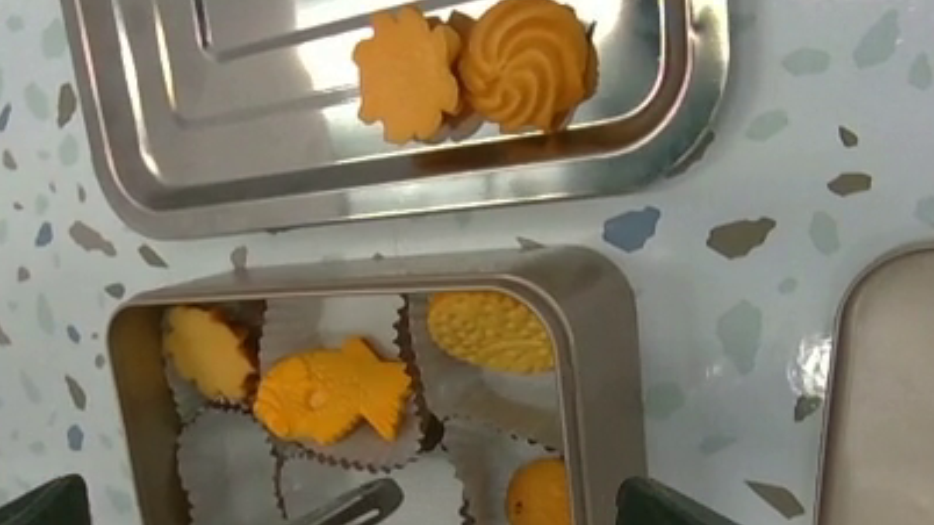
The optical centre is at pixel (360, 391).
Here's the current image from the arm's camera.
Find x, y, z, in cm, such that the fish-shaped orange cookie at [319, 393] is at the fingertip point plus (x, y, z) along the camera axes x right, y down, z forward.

(-1.3, -1.7, 18.6)

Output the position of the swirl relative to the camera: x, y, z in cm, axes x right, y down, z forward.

(5.1, -9.7, 27.1)

